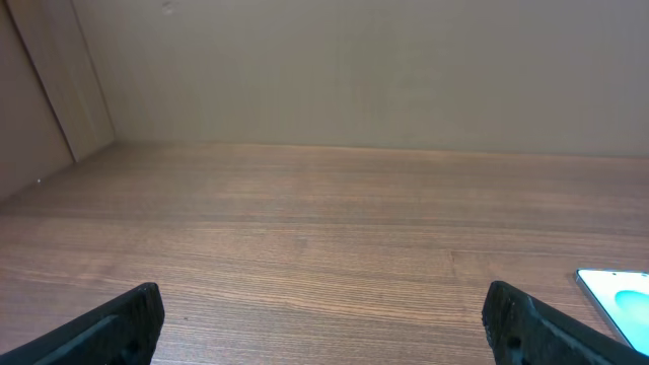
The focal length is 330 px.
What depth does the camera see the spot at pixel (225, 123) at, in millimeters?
about 666 millimeters
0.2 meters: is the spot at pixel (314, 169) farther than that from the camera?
yes
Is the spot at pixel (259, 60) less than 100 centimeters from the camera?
yes
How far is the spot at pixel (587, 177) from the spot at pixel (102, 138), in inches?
about 35.6 inches
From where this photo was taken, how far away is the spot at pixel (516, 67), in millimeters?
about 531 millimeters
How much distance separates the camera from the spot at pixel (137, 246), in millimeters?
about 395 millimeters
